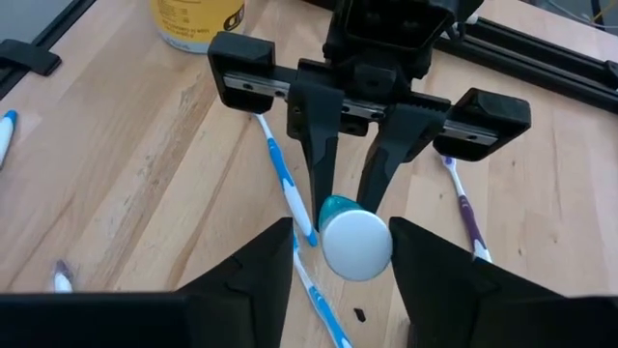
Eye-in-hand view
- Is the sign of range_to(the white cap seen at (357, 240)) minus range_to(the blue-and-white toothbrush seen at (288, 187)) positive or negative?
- Negative.
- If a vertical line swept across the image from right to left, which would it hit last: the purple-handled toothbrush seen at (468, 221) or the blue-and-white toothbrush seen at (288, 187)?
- The blue-and-white toothbrush.
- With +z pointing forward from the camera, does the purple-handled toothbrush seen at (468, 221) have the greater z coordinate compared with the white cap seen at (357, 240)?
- Yes.
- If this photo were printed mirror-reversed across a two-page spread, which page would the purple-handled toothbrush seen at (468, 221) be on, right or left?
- Left.
